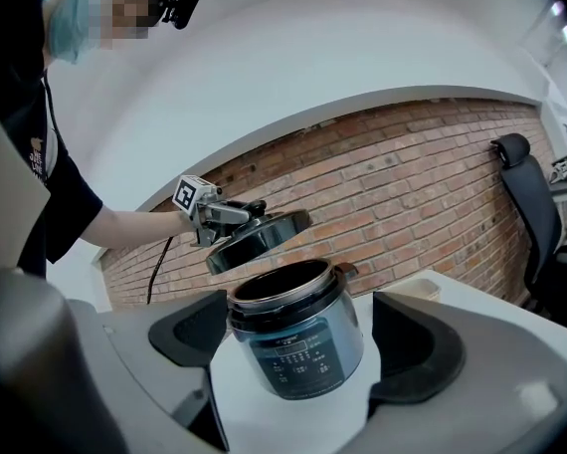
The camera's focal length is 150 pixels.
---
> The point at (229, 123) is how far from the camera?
19.5 in
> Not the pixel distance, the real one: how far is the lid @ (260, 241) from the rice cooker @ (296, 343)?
5.8 in
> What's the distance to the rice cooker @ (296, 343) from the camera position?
6.7 in
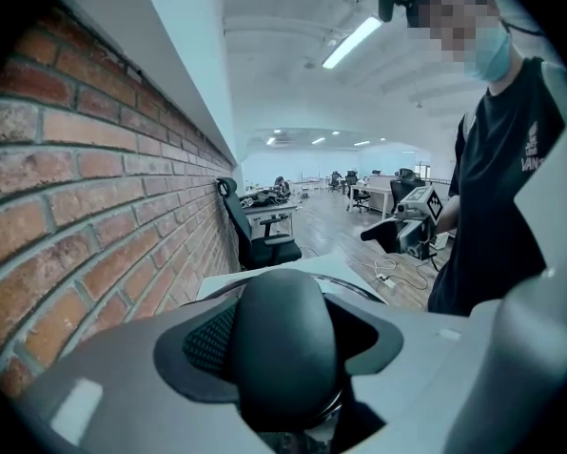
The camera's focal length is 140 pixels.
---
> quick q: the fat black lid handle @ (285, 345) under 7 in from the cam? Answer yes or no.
yes
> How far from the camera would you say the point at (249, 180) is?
225.3 in
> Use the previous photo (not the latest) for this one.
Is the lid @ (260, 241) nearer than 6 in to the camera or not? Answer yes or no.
no
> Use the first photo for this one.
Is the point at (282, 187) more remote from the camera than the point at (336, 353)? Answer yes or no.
yes
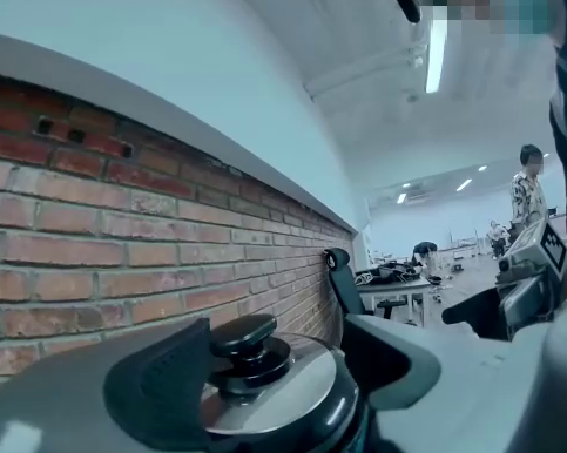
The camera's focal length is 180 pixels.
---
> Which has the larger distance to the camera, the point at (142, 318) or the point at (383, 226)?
the point at (383, 226)
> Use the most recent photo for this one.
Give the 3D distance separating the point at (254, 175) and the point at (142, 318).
21.9 in
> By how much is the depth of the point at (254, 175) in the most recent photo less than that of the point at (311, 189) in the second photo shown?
200.6 in
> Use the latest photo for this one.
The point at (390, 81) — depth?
68.2 in
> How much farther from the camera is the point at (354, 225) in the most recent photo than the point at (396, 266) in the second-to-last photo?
35.4 in
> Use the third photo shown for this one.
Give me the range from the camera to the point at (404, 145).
102.2 in
